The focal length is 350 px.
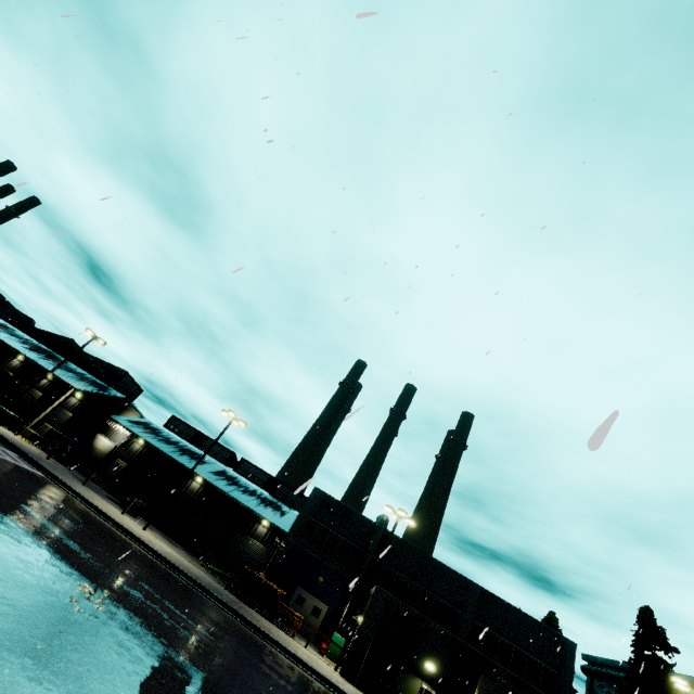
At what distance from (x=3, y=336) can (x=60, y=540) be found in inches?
1531

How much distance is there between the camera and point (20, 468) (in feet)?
60.7

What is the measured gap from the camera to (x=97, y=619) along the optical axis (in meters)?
8.12

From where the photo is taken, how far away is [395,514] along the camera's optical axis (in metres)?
26.5

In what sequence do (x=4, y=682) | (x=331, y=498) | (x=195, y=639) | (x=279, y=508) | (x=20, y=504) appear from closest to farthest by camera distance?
1. (x=4, y=682)
2. (x=195, y=639)
3. (x=20, y=504)
4. (x=331, y=498)
5. (x=279, y=508)

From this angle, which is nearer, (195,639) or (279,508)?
(195,639)

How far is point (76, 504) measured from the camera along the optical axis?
1927cm

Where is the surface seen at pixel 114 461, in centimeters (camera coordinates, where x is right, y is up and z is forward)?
(-2778, -1366, 4144)

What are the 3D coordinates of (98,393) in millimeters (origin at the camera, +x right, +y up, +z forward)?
(-25886, -4794, 36094)

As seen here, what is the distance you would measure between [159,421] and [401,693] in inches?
1855

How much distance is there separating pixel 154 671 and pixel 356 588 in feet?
82.6

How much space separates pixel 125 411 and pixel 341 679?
35.3 meters

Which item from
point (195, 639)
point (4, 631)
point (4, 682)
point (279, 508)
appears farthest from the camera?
point (279, 508)

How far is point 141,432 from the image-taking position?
38844 millimetres

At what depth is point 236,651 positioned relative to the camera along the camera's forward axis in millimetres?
12945

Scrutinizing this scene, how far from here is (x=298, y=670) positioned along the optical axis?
16.4m

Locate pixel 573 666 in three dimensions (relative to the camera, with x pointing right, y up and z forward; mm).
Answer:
(17877, -25251, 27438)

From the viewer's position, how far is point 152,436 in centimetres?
3934

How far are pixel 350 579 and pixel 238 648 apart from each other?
19055mm

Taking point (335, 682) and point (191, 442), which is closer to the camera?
point (335, 682)

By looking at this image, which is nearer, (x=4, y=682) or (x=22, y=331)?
(x=4, y=682)

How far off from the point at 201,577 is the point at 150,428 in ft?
83.4

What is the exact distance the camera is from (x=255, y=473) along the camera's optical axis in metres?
44.8
